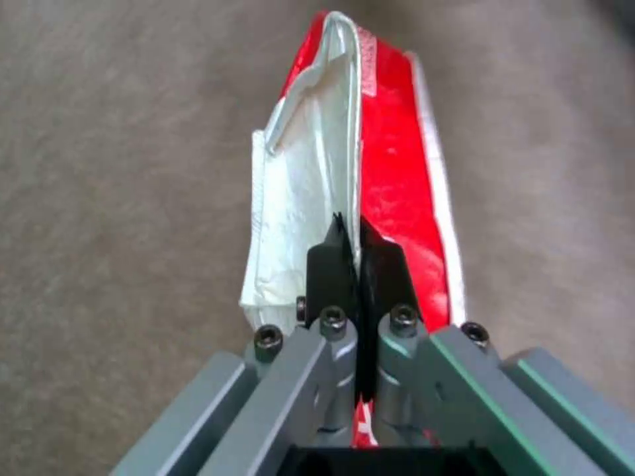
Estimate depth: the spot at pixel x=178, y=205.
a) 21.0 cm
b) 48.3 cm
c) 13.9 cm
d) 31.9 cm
a
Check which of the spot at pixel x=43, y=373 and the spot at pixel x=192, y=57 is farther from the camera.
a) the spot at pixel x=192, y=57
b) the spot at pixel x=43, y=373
a
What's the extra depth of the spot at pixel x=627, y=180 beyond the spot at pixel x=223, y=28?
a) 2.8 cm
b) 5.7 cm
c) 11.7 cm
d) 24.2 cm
d
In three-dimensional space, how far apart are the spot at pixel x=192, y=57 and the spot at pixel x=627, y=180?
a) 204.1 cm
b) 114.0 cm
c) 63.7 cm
c
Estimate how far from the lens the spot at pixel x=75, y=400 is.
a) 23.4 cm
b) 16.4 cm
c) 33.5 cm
b
